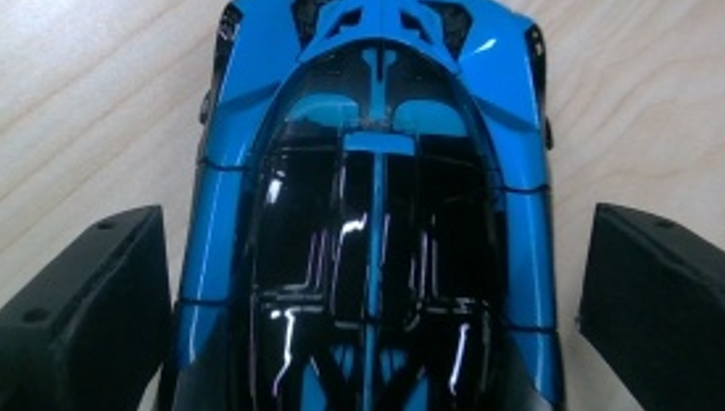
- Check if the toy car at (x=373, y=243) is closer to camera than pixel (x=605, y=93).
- yep
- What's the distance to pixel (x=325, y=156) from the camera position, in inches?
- roughly 3.2in
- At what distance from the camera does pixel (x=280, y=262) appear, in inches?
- roughly 3.0in
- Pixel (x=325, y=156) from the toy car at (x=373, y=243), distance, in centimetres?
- roughly 1.5cm
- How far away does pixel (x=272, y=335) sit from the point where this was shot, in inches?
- roughly 2.9in
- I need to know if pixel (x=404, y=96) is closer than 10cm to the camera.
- yep
